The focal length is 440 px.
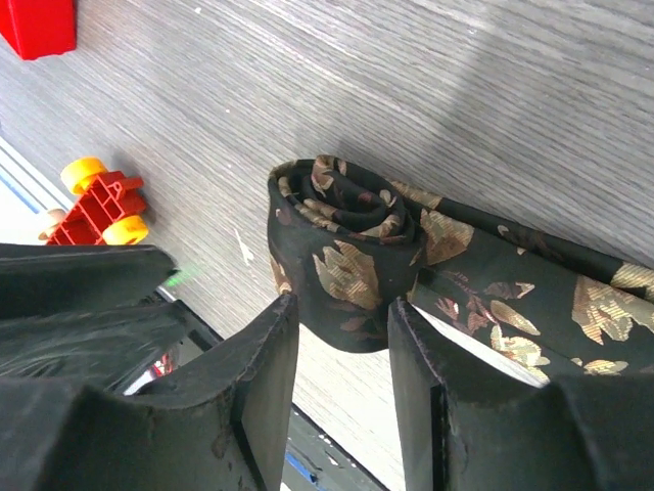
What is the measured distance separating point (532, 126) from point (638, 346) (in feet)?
0.247

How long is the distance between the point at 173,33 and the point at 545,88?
180 mm

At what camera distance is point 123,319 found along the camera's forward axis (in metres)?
0.134

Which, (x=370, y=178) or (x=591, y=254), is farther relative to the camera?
(x=370, y=178)

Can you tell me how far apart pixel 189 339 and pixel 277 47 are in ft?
0.822

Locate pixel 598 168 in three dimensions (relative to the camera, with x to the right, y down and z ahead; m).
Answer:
(0.082, -0.023, 0.128)

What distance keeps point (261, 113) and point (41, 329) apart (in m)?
0.128

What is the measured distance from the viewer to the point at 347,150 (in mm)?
185

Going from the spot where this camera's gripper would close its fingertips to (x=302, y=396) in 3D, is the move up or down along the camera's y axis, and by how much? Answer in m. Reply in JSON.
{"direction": "down", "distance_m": 0.082}

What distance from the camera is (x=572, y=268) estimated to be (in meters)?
0.140

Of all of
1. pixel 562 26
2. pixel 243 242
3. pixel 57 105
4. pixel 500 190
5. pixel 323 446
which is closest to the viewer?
pixel 562 26

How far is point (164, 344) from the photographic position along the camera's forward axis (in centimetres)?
14.6

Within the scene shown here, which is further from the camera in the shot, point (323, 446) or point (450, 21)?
point (323, 446)

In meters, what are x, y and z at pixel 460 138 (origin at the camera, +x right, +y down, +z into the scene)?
(0.047, -0.037, 0.152)

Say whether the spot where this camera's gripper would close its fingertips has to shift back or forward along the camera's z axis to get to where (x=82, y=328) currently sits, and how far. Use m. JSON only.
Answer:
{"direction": "back", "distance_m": 0.020}

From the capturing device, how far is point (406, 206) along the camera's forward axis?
16.9 centimetres

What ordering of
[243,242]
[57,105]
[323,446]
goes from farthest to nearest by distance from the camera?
[57,105] → [323,446] → [243,242]

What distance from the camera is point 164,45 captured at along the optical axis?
0.759 ft

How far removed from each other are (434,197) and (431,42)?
54 millimetres

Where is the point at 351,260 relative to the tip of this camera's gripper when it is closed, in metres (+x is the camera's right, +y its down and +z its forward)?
(0.003, -0.015, -0.006)

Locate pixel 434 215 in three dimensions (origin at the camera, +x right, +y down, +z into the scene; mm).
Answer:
(40, -11, 162)

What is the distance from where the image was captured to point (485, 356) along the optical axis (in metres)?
0.184

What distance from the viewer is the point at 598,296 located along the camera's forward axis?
0.133 metres

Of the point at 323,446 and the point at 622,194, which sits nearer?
the point at 622,194

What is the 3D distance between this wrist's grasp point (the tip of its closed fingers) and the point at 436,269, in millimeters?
42

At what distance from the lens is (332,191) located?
6.60 inches

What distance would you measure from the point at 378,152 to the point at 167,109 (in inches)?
5.57
